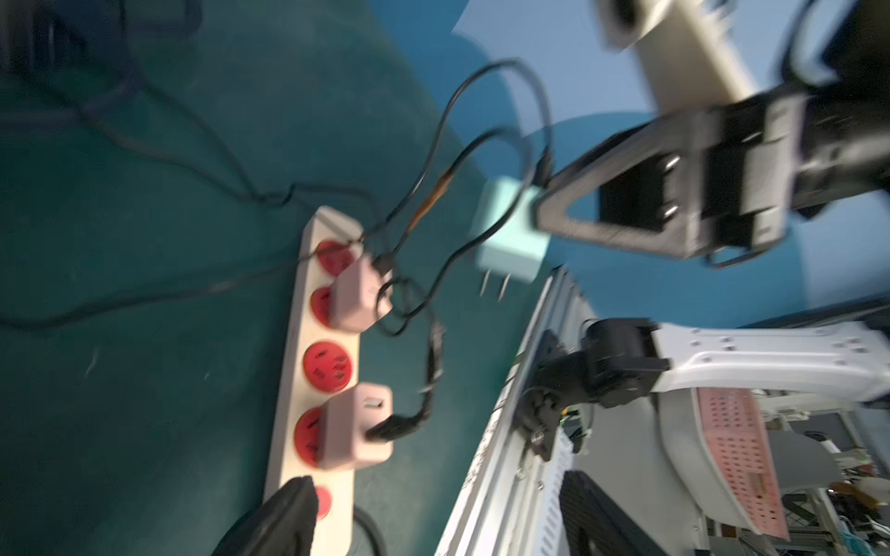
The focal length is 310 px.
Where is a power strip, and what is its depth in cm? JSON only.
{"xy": [320, 371], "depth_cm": 21.3}
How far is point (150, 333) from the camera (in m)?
0.187
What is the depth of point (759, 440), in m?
0.586
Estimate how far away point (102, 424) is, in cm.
16.1
